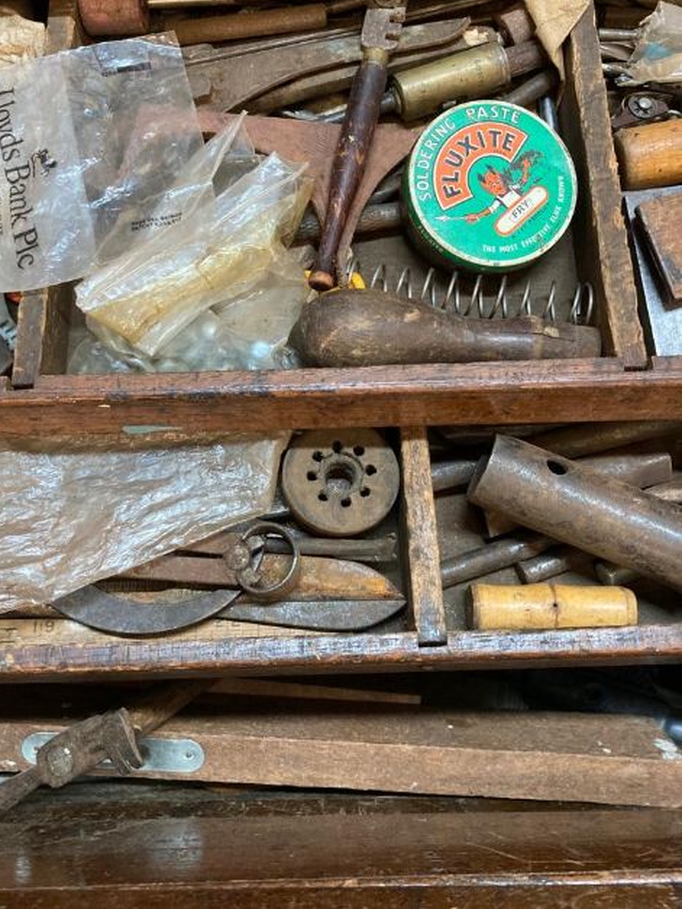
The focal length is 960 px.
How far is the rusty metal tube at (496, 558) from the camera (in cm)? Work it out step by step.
Opposite edges: (441, 578), (550, 539)
True size ≈ 4.6 cm
Size in the image = √((550 − 441)² + (578 − 539)²) = 116 px
Distance from the camera = focal length × true size ÷ size in the image = 960 × 4.6 ÷ 116 = 38.1 cm
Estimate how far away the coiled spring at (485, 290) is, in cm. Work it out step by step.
Opposite edges: (348, 282), (593, 307)
True size ≈ 10.4 cm
Size in the image = √((593 − 348)² + (307 − 282)²) = 246 px
Distance from the camera = focal length × true size ÷ size in the image = 960 × 10.4 ÷ 246 = 40.6 cm
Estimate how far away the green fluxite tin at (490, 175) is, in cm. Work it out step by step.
Opposite edges: (402, 186), (578, 186)
True size ≈ 7.0 cm
Size in the image = 578 − 402 = 176 px
Distance from the camera = focal length × true size ÷ size in the image = 960 × 7.0 ÷ 176 = 38.2 cm
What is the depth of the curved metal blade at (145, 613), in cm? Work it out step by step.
Opposite edges: (51, 605), (226, 610)
True size ≈ 6.5 cm
Size in the image = √((226 − 51)² + (610 − 605)²) = 175 px
Distance from the camera = focal length × true size ÷ size in the image = 960 × 6.5 ÷ 175 = 35.7 cm
